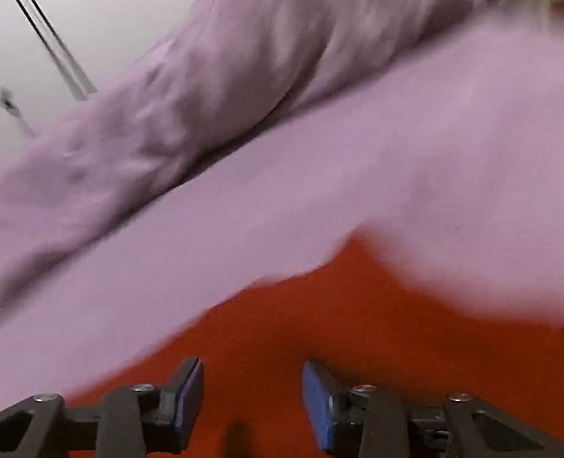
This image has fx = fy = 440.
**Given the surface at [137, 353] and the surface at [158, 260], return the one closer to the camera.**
surface at [137, 353]

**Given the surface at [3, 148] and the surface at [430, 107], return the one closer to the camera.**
surface at [430, 107]

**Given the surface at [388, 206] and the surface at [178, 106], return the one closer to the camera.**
surface at [388, 206]

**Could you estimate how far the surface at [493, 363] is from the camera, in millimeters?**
126

